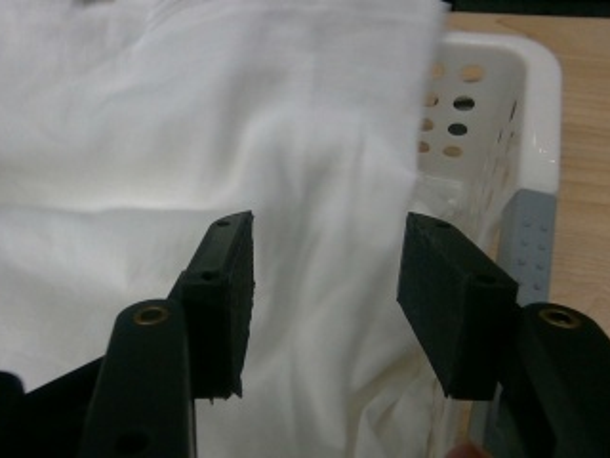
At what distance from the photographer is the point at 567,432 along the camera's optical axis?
0.052m

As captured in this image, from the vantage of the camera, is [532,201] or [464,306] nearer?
[464,306]

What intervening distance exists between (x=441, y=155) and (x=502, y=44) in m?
0.062

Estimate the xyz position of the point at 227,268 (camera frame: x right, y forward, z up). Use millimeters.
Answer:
(-14, 76, -7)

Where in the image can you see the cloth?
(170, 144)

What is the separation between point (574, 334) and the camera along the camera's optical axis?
6.6cm

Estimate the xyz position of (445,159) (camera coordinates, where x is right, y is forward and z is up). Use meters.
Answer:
(0.070, 0.211, 0.035)

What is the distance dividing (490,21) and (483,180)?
153 mm

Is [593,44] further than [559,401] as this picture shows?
Yes

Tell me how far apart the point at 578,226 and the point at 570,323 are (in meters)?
0.162

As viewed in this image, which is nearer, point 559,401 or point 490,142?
point 559,401

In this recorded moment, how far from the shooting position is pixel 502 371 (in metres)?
0.072

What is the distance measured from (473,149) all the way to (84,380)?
18.8 cm

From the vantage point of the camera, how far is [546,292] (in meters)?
0.112

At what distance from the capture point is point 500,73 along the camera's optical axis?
0.536 feet

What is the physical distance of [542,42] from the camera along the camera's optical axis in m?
0.262

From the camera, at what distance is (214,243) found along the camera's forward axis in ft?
0.277

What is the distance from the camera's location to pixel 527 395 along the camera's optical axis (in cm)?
6.6
